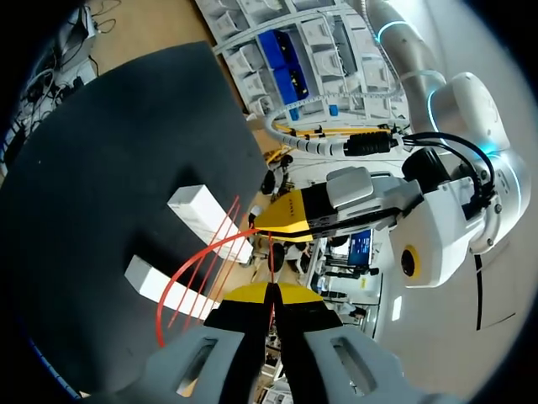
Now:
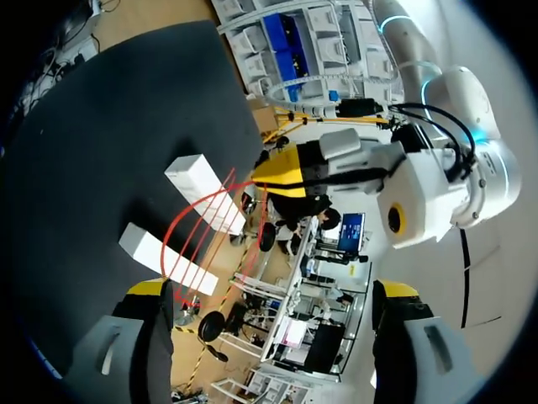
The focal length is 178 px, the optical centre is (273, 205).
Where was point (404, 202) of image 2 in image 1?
[419, 246]
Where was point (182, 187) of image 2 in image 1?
[187, 218]
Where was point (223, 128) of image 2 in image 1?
[225, 153]
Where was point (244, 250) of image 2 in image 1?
[253, 271]
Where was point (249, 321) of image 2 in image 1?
hidden
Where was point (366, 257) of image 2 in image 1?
[376, 270]
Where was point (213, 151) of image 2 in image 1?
[216, 178]
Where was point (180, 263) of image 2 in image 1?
[187, 295]
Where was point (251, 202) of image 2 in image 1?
hidden
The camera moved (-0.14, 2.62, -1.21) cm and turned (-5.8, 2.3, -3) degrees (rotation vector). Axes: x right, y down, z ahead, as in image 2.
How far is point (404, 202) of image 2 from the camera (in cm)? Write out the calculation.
Same point in image 1: (419, 246)
Lens distortion: too large to triangulate
Depth by eye: about 10.7 cm
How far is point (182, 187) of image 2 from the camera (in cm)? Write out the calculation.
Same point in image 1: (187, 218)
Lens distortion: too large to triangulate
Depth by eye: about 42.0 cm
